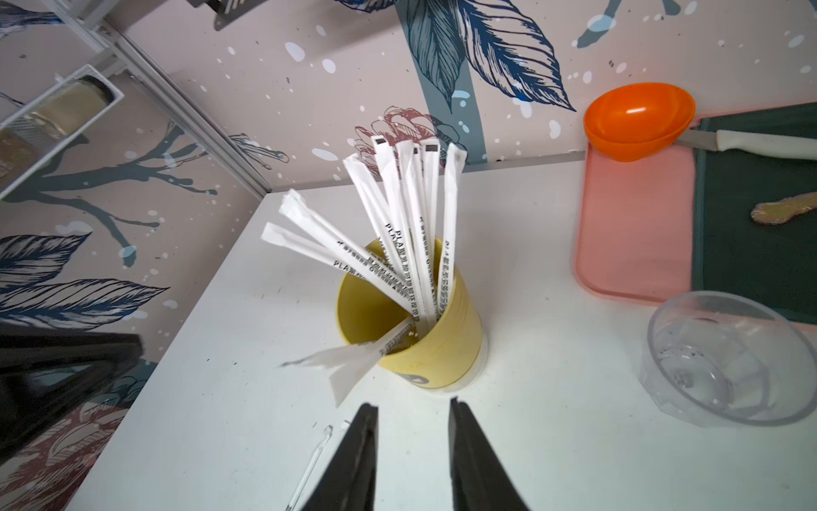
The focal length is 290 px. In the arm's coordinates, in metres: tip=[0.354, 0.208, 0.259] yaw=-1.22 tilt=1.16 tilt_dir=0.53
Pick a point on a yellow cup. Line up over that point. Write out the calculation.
Yellow cup: pixel (438, 360)
Where the gripper would land: (504, 467)
Error right in the picture ≈ -0.028 m
Error up in the picture ≈ 0.063 m
Picture right, in the arm's axes = (cos(yaw), sin(yaw)) = (cos(-1.22), sin(-1.22)) = (0.344, -0.939)
Picture up, in the arm's axes = (-sin(yaw), cos(yaw)) = (0.939, 0.344)
Move = error right × picture right + error up × picture up = -0.028 × (0.344, -0.939) + 0.063 × (0.939, 0.344) = (0.050, 0.048) m
New position = tip + move = (0.354, 0.208) + (0.050, 0.048) = (0.404, 0.256) m
Distance to move = √(0.050² + 0.048²) = 0.069 m
Already lined up (within 0.02 m)? 0.069 ≥ 0.02, so no
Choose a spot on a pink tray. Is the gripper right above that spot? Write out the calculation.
Pink tray: pixel (634, 243)
Where the gripper would land: (504, 467)
Error right in the picture ≈ 0.187 m
Error up in the picture ≈ 0.200 m
Picture right, in the arm's axes = (cos(yaw), sin(yaw)) = (cos(-1.22), sin(-1.22)) = (0.344, -0.939)
Picture up, in the arm's axes = (-sin(yaw), cos(yaw)) = (0.939, 0.344)
Move = error right × picture right + error up × picture up = 0.187 × (0.344, -0.939) + 0.200 × (0.939, 0.344) = (0.252, -0.107) m
New position = tip + move = (0.354, 0.208) + (0.252, -0.107) = (0.606, 0.101) m
Distance to move = √(0.252² + (-0.107)²) = 0.274 m
Lined up (within 0.02 m)? 0.274 ≥ 0.02, so no
